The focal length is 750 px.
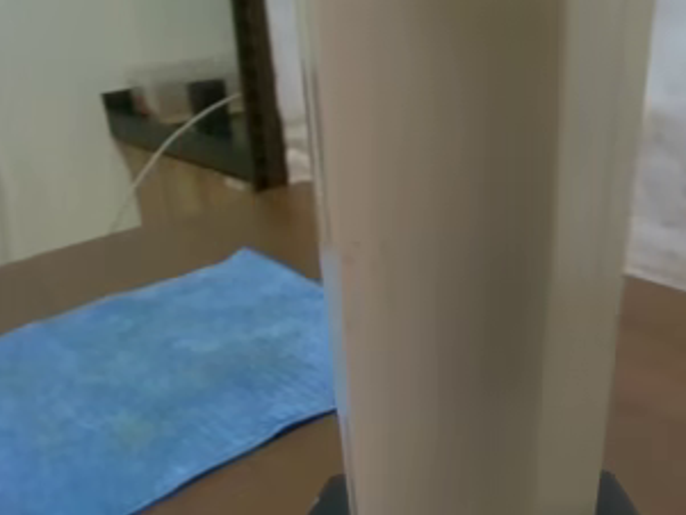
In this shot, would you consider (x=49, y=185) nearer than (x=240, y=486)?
No

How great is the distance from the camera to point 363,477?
7.0 centimetres

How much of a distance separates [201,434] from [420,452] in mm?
427

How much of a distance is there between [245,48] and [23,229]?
910mm

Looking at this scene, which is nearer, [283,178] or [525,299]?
[525,299]

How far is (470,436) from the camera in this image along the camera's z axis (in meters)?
0.062

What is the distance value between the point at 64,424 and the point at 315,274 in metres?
0.257

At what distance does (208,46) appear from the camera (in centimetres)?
176.1

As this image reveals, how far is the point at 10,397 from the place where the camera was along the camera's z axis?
55.4 centimetres

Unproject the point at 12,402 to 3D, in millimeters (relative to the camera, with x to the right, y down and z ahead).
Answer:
(-221, 99, 550)

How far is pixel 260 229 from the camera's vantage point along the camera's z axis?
0.841 m

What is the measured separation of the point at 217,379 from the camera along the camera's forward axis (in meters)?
0.534

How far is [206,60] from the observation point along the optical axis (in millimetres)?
1722

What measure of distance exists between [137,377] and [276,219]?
348 mm

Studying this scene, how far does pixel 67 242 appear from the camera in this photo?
173.6 centimetres

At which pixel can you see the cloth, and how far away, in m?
(105, 409), 0.519 m

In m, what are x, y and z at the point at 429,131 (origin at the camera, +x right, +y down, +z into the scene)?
(0.006, -0.009, 0.053)

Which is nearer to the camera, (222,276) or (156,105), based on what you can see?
(222,276)
